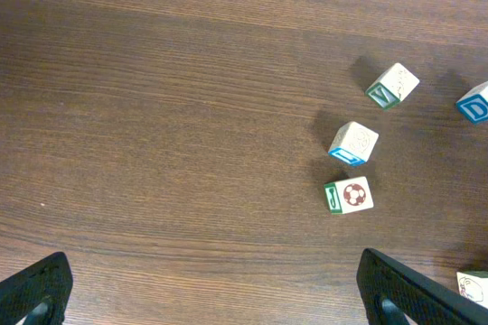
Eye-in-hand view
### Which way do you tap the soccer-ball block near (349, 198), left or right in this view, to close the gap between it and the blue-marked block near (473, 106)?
Right

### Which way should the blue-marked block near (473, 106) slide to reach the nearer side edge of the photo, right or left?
Right

